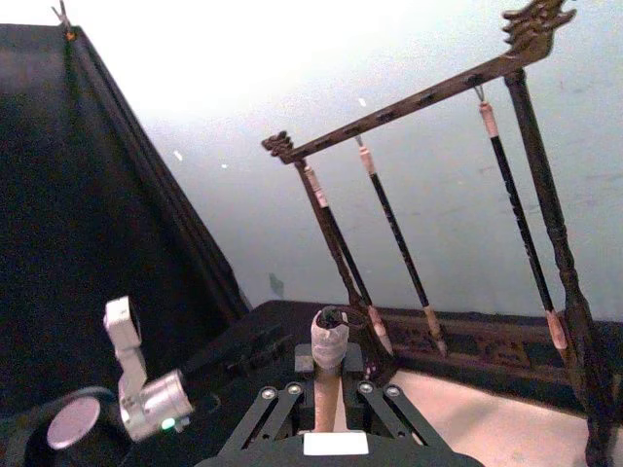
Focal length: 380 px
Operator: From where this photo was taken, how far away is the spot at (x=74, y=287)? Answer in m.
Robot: 0.932 meters
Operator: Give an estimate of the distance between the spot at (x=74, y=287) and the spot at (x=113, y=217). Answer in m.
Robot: 0.198 meters
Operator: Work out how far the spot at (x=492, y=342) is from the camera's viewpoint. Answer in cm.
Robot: 39.1 centimeters
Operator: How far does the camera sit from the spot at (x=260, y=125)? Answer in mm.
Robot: 736 millimeters
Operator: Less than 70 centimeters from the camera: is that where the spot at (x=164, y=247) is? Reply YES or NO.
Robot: NO
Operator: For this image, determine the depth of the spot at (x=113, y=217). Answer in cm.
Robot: 100.4 centimeters
